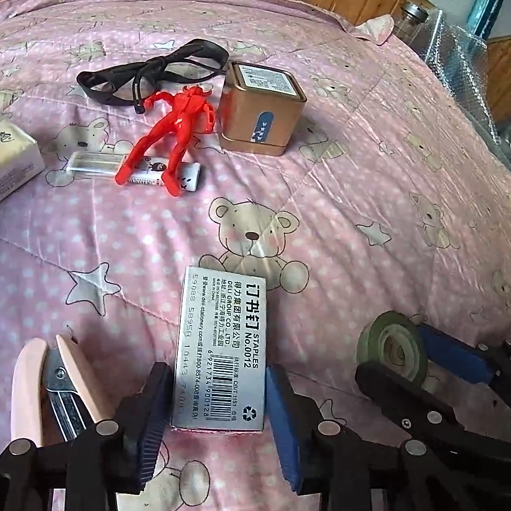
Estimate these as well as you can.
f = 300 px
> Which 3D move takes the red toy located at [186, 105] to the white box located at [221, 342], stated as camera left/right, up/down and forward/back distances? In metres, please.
0.023 metres to the right, 0.153 metres down, 0.058 metres back
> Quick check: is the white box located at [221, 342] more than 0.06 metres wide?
nope
